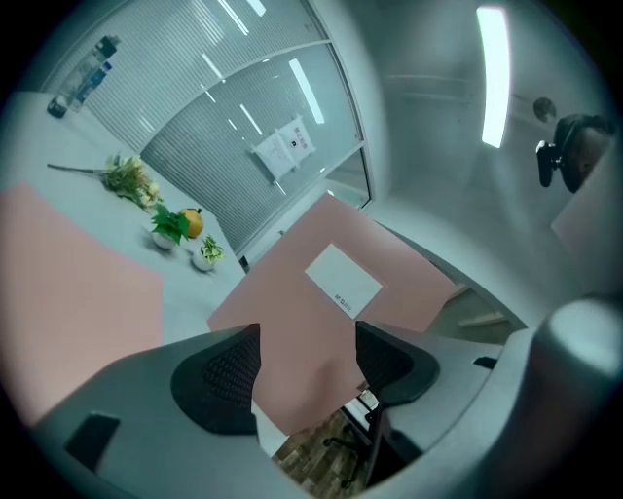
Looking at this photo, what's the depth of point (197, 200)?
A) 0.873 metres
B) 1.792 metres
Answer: A
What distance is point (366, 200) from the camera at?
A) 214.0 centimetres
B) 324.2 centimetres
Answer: A
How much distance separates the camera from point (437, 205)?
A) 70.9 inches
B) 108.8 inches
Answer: A
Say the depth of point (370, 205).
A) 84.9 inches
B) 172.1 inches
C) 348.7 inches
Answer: A
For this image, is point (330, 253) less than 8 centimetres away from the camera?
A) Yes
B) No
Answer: B
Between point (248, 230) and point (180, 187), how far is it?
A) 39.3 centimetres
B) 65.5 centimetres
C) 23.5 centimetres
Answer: B
